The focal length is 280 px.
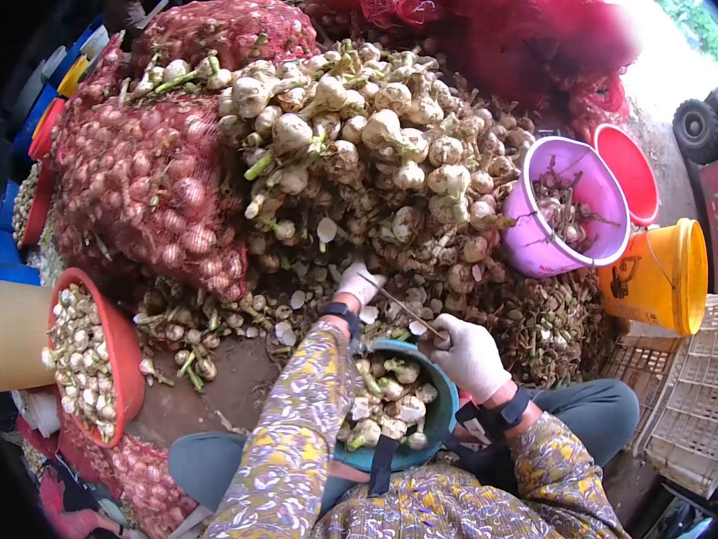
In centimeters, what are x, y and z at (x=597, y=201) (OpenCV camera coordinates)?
(51.1, -15.2, 41.6)

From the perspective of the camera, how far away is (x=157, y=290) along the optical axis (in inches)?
22.00

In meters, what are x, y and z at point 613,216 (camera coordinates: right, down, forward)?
(0.520, -0.114, 0.378)

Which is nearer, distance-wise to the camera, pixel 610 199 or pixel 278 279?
pixel 610 199

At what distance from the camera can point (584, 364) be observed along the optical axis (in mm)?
529

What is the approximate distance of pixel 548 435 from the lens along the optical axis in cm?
22.9

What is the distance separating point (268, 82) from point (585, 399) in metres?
0.642

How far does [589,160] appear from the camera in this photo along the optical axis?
408 millimetres

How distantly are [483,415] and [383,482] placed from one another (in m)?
0.171

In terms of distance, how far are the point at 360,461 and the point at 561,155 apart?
0.801 metres

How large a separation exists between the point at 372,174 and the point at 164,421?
3.145 feet

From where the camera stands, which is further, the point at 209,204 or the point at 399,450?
the point at 399,450

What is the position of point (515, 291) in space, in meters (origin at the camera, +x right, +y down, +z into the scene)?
(0.351, 0.049, 0.549)

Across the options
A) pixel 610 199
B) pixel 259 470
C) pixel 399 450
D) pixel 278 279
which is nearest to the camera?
pixel 259 470

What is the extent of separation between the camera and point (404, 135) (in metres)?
0.376

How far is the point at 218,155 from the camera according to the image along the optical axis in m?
0.382

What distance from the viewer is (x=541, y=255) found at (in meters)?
0.444

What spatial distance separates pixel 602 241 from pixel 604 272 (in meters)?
0.208

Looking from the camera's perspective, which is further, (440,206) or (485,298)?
(485,298)

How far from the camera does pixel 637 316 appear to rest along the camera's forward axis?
0.427m

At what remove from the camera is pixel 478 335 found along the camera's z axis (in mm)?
306

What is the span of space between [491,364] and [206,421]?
77.1 cm

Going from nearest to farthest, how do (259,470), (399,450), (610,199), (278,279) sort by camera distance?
(259,470), (610,199), (399,450), (278,279)
